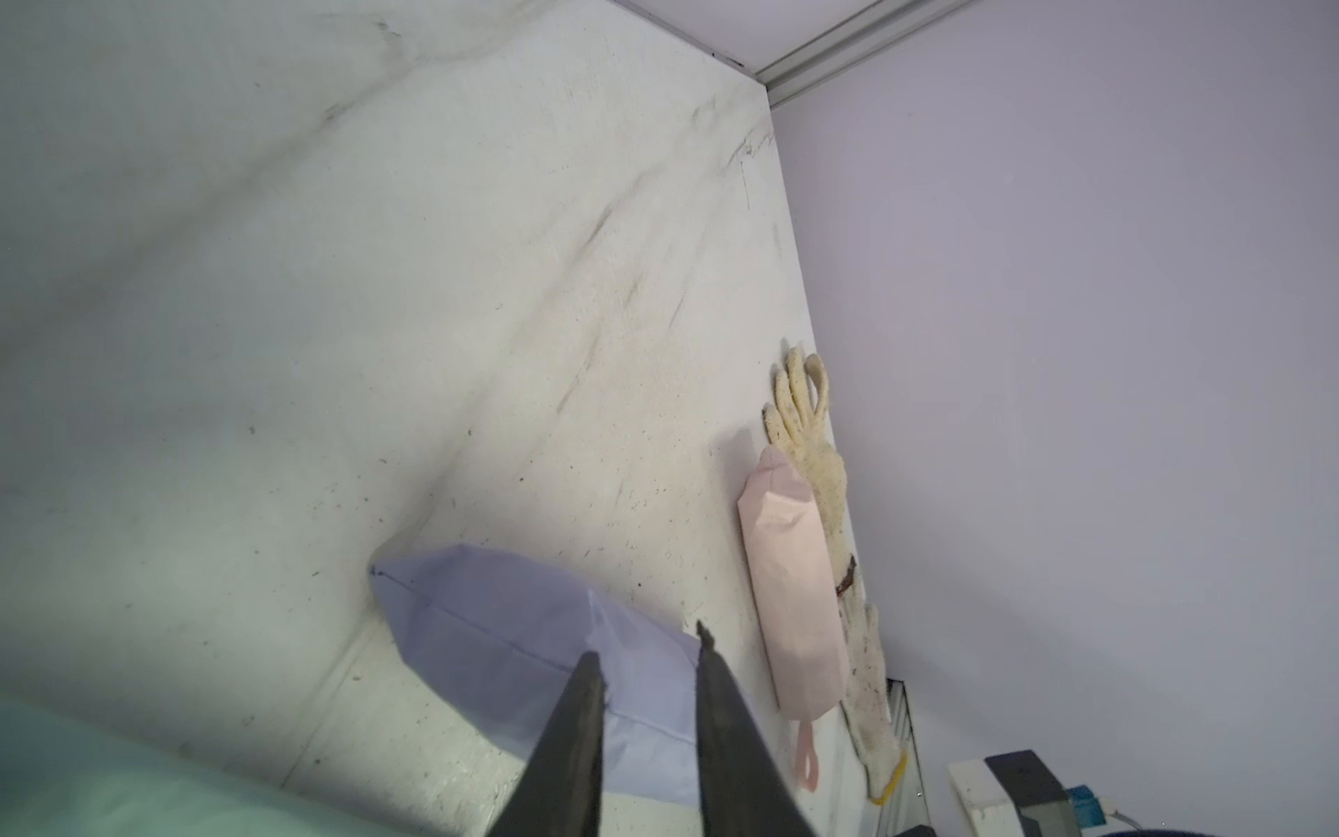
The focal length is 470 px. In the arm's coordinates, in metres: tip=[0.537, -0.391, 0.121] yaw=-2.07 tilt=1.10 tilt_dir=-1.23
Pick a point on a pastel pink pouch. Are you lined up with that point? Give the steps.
Pastel pink pouch: pixel (778, 510)
Spot straight below the gripper: (424, 630)
Offset right in the image ≈ 0.196 m
Offset up in the image ≈ 0.044 m
Image right, in the arm's axes = (cos(yaw), sin(yaw)) = (cos(-2.07), sin(-2.07)) = (-0.479, -0.878)
Image up, in the arm's axes = (-sin(yaw), cos(yaw)) = (0.878, -0.479)
Move = offset right × image right + offset up × image up = 0.196 × (-0.479, -0.878) + 0.044 × (0.878, -0.479) = (-0.055, -0.193) m
New position = tip + move = (0.537, -0.391) + (-0.055, -0.193) = (0.482, -0.584) m
Length of the move = √((-0.055)² + (-0.193)²) = 0.201 m
Lined up (within 0.02 m)? 0.201 ≥ 0.02, so no
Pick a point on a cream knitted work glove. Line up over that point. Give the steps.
Cream knitted work glove: pixel (797, 423)
Spot straight below the gripper: (424, 630)
Offset right in the image ≈ 0.308 m
Offset up in the image ≈ 0.121 m
Image right, in the arm's axes = (cos(yaw), sin(yaw)) = (cos(-2.07), sin(-2.07)) = (-0.479, -0.878)
Image up, in the arm's axes = (-sin(yaw), cos(yaw)) = (0.878, -0.479)
Move = offset right × image right + offset up × image up = 0.308 × (-0.479, -0.878) + 0.121 × (0.878, -0.479) = (-0.041, -0.328) m
New position = tip + move = (0.537, -0.391) + (-0.041, -0.328) = (0.496, -0.719) m
Length of the move = √((-0.041)² + (-0.328)²) = 0.331 m
Lined up before the move (within 0.02 m)? 0.331 ≥ 0.02, so no
